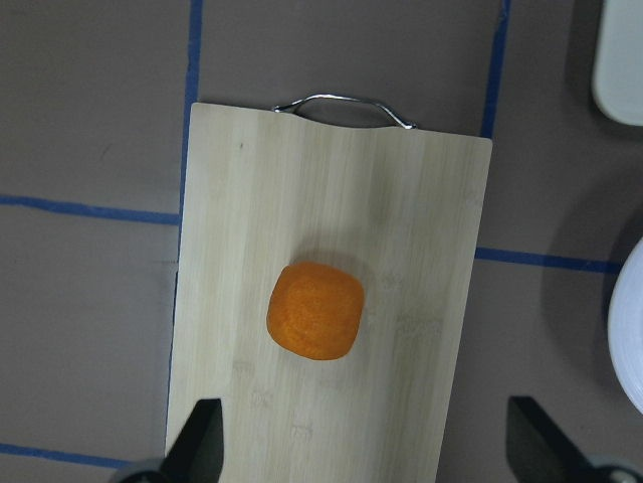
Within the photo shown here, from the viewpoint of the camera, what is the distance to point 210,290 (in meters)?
0.395

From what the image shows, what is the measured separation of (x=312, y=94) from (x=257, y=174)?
0.257 ft

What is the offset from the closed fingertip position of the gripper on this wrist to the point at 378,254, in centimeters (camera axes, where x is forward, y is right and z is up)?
(22.5, 3.2, 4.9)

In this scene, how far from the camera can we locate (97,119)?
383 mm

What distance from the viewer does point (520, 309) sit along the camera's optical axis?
0.398 m

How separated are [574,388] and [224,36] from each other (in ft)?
1.375

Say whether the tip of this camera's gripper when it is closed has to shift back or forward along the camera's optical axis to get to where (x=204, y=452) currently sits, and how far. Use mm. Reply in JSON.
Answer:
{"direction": "back", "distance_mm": 35}

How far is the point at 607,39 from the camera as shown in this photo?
360 mm

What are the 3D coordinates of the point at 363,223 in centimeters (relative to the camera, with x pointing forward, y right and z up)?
(38.2, 3.2, 1.6)

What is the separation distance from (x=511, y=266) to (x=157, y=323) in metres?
0.309

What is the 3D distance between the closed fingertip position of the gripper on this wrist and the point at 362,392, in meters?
0.256

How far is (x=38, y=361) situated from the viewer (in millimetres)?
419

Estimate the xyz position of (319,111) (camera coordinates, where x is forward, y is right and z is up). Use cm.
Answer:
(37.7, -0.3, 10.7)

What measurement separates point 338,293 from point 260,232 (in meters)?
0.094

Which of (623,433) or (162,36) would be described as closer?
(162,36)

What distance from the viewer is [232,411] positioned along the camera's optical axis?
0.411 metres

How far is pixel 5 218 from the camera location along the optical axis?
399 millimetres

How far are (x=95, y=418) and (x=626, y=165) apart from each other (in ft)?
1.670

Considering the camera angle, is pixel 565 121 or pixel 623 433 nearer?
pixel 565 121

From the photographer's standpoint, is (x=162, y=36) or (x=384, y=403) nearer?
(x=162, y=36)

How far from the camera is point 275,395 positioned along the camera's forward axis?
1.336ft

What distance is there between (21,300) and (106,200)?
0.121 metres

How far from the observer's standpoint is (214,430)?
137mm

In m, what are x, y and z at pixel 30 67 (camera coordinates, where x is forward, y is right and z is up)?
(0.378, -0.239, 0.143)

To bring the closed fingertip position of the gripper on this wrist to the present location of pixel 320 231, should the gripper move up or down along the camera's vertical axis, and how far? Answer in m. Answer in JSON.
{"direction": "up", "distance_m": 0.067}
